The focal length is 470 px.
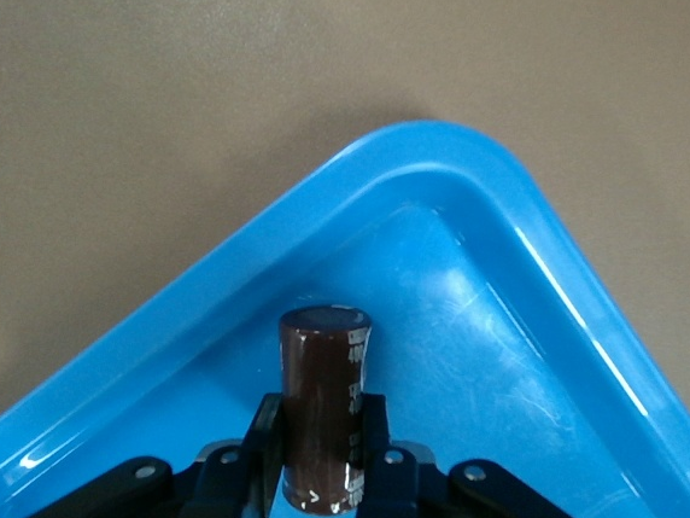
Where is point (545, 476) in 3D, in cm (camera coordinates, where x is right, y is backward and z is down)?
(7.6, -17.3, 8.2)

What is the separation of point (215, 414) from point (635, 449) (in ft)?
0.47

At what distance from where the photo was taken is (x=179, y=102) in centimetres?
15.4

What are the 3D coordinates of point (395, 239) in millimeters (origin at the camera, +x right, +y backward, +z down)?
(17, -158, -7)

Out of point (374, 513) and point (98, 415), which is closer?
point (374, 513)

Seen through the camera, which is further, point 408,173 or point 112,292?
point 112,292

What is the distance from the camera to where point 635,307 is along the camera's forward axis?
16.4 centimetres

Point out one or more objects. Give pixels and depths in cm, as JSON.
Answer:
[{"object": "dark brown capacitor", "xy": [322, 349], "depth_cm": 13.9}]

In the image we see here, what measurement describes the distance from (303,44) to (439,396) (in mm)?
129

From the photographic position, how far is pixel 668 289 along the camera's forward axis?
0.534 feet

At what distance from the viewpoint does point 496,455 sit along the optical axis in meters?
0.17

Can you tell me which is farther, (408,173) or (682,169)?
(682,169)

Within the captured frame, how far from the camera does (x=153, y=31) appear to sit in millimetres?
150

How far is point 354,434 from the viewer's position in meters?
0.15

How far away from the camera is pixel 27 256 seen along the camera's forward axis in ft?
0.54

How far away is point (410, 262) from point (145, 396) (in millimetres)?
105

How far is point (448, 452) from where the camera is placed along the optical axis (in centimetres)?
17.2

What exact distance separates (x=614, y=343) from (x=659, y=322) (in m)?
0.05
